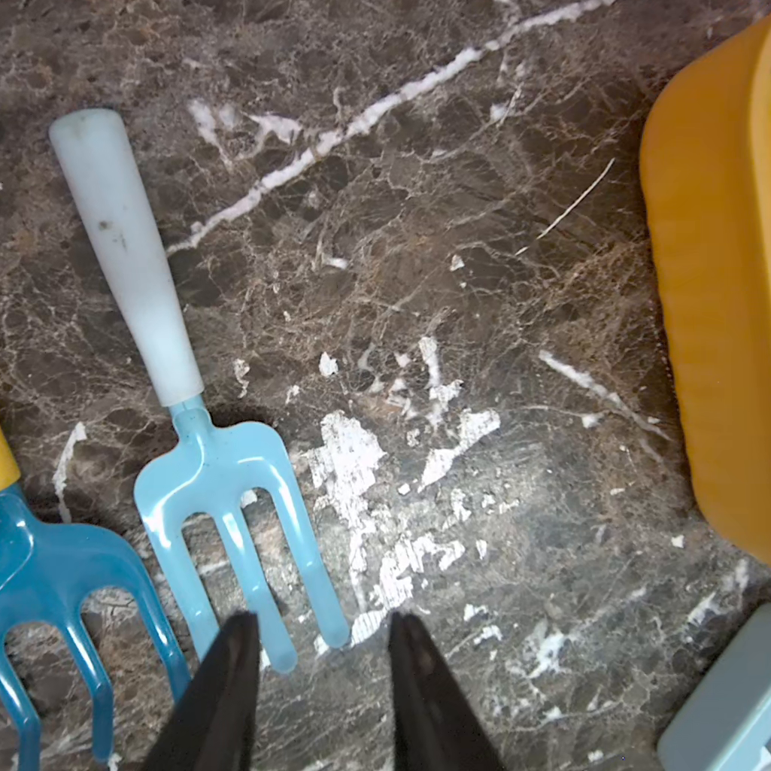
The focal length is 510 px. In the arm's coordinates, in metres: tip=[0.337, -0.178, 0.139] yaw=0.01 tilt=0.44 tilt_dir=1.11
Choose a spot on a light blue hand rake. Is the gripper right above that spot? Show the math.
Light blue hand rake: at (226, 462)
Where the gripper would land: (264, 462)
Offset right in the picture: about -0.015 m
Offset up in the picture: about 0.001 m
Picture right, in the arm's axes = (cos(yaw), sin(yaw)) = (cos(0.01), sin(0.01)) = (1.000, 0.010)
Picture up, in the arm's axes = (-sin(yaw), cos(yaw)) = (-0.010, 1.000)
Move = offset right * picture right + offset up * picture up = -0.015 * (1.000, 0.010) + 0.001 * (-0.010, 1.000) = (-0.015, 0.001) m
Target = tip + move = (0.337, -0.178) + (-0.015, 0.001) = (0.322, -0.177) m
Distance to move = sqrt((-0.015)^2 + 0.001^2) = 0.015 m
Lined up (within 0.02 m)? 0.015 < 0.02, so yes
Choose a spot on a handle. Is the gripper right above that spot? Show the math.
Handle: at (91, 142)
Where the gripper would land: (264, 462)
Offset right in the picture: about -0.058 m
Offset up in the picture: about 0.112 m
Picture right, in the arm's axes = (cos(yaw), sin(yaw)) = (cos(0.01), sin(0.01)) = (1.000, 0.010)
Picture up, in the arm's axes = (-sin(yaw), cos(yaw)) = (-0.010, 1.000)
Move = offset right * picture right + offset up * picture up = -0.058 * (1.000, 0.010) + 0.112 * (-0.010, 1.000) = (-0.059, 0.111) m
Target = tip + move = (0.337, -0.178) + (-0.059, 0.111) = (0.278, -0.067) m
Distance to move = sqrt((-0.059)^2 + 0.111^2) = 0.126 m
Lined up (within 0.02 m)? 0.126 >= 0.02, so no
